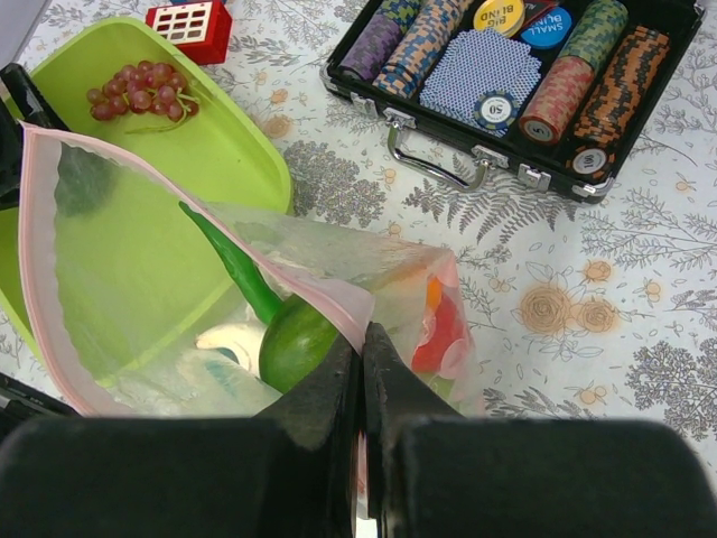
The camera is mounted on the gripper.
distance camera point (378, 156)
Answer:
19.3in.
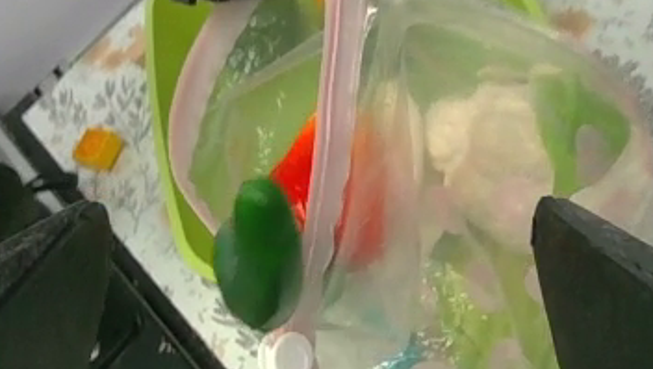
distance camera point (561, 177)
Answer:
13.6in.
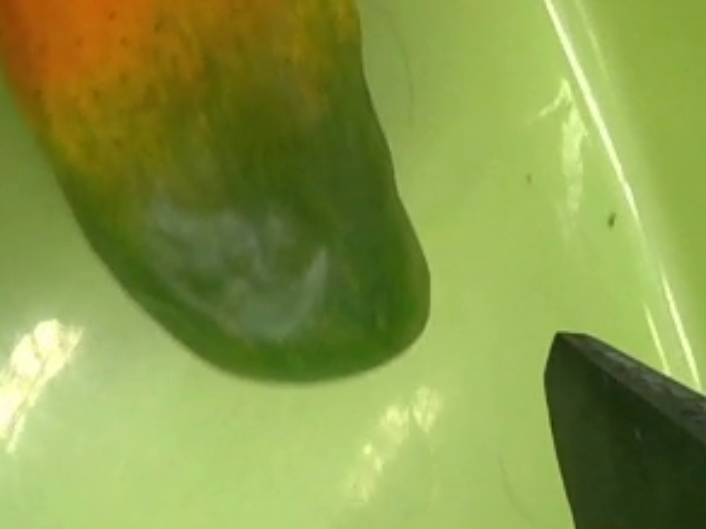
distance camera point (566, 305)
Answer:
10.4in.
